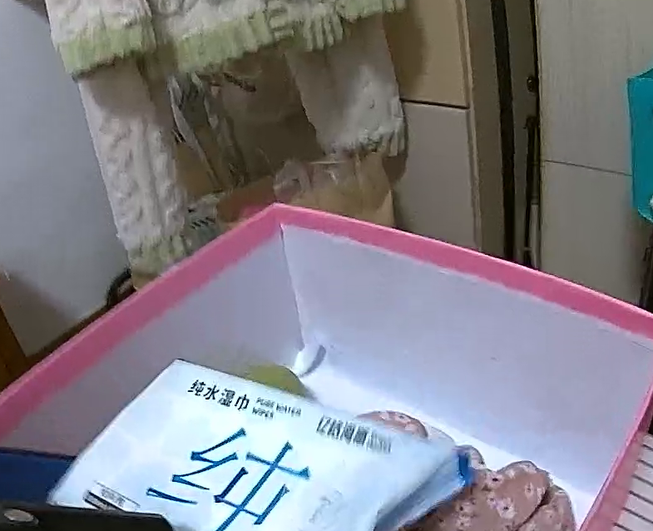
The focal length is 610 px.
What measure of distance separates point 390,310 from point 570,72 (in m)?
0.731

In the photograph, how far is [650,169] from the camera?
69.0 centimetres

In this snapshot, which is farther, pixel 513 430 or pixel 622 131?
pixel 622 131

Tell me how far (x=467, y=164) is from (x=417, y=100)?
156mm

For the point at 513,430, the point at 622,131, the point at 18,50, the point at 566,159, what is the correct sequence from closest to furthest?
1. the point at 513,430
2. the point at 622,131
3. the point at 566,159
4. the point at 18,50

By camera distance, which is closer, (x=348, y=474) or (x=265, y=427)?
(x=348, y=474)

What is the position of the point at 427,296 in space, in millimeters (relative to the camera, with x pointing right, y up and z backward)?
(46, -13, -280)

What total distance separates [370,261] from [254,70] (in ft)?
3.502

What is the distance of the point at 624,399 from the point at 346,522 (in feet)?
0.470

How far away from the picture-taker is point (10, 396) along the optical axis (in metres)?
0.222

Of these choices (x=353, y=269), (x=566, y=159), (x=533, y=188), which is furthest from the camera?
(x=533, y=188)

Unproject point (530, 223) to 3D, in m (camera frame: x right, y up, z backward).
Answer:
(0.376, 0.090, -1.118)

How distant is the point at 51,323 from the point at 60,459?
139.3 centimetres

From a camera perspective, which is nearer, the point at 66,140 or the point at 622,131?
the point at 622,131

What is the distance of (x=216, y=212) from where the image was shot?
3.800 ft

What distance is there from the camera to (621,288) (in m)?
0.982

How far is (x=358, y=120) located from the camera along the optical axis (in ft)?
3.795

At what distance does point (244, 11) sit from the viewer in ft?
2.728

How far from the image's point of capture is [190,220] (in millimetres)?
998

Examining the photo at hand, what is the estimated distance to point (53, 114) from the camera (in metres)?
1.336

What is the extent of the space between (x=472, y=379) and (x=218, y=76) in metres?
1.180

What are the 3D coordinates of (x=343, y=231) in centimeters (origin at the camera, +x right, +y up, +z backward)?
(0.8, 1.6, -30.0)

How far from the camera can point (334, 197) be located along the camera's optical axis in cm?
109.1
